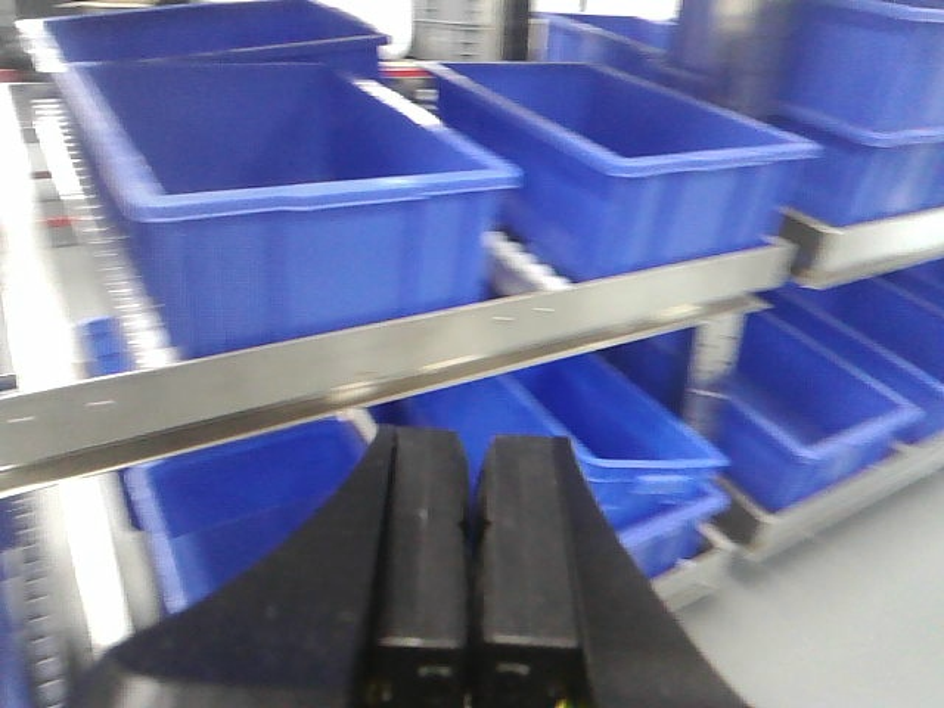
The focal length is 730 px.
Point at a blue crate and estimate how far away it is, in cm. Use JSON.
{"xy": [660, 177], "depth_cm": 82.2}
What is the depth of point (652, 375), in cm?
135.2
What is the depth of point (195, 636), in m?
0.067
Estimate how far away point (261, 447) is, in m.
1.336
